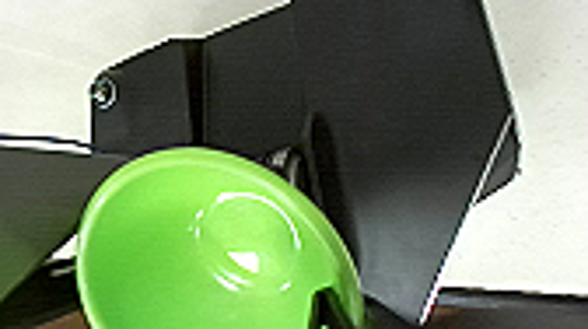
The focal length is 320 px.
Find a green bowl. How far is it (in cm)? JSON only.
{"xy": [218, 239], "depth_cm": 16.8}
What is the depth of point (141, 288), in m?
0.155
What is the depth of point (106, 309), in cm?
14.8
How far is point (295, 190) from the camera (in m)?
0.128
